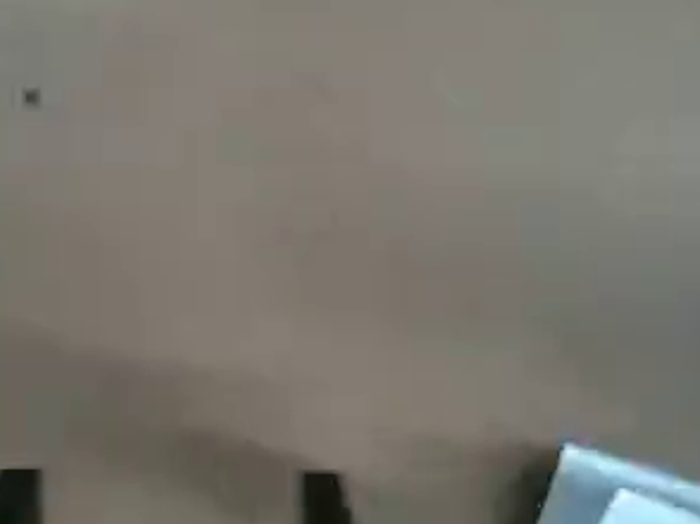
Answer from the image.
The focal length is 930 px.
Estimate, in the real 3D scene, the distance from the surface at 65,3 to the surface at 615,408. About 6 in, straight-line.
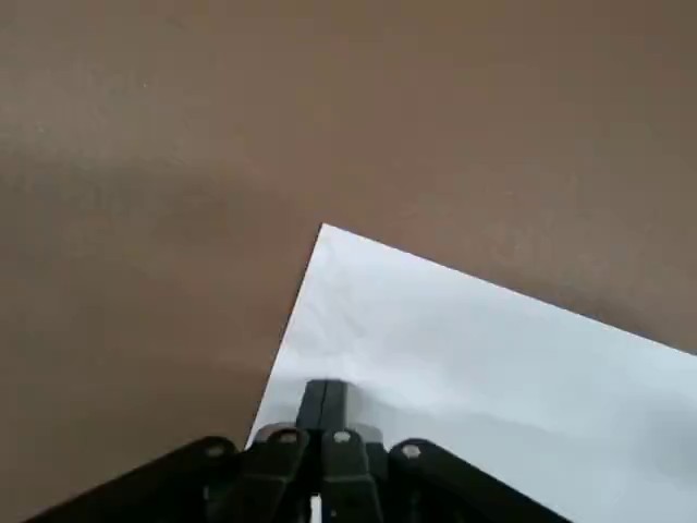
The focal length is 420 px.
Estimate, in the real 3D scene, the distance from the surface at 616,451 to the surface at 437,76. About 6 in, straight-line.
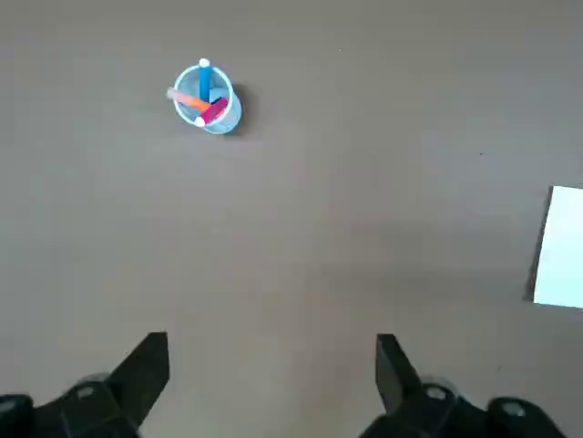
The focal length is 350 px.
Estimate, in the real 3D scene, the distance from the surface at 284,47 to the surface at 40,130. About 18 in, straight-line.
